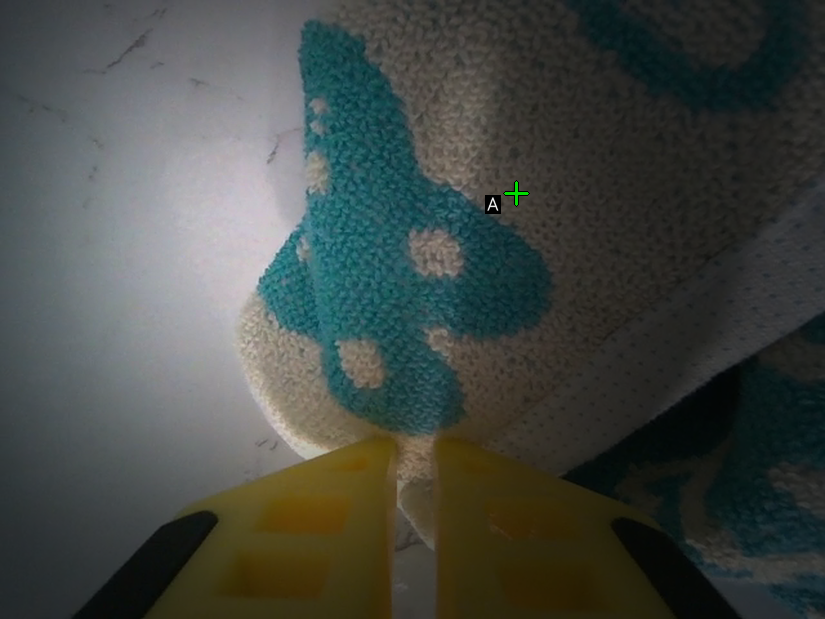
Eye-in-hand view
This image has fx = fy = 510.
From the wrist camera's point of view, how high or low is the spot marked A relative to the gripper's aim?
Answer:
0.054 m up
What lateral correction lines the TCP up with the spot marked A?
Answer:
0.012 m to the right
